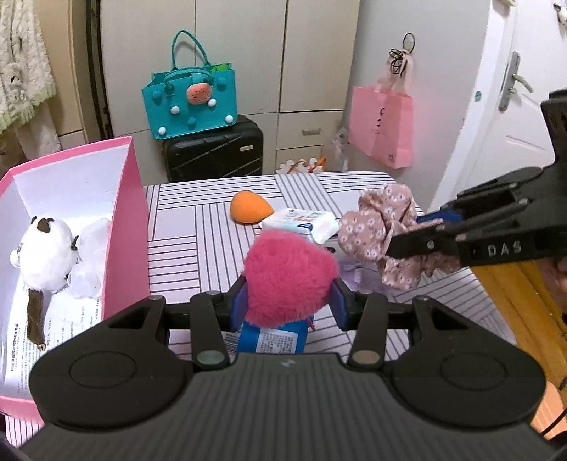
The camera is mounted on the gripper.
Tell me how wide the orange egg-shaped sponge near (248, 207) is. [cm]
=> I'd estimate 5.0 cm.
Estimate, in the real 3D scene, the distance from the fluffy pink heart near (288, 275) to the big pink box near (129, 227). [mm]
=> roughly 153 mm
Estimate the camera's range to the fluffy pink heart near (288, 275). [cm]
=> I'd say 13.7 cm.
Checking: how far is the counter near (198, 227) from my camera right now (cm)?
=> Depth: 31.1 cm.
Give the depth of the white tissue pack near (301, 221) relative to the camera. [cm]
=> That's 27.4 cm.
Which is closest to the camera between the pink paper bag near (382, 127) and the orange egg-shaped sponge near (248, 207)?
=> It looks like the orange egg-shaped sponge is nearer.
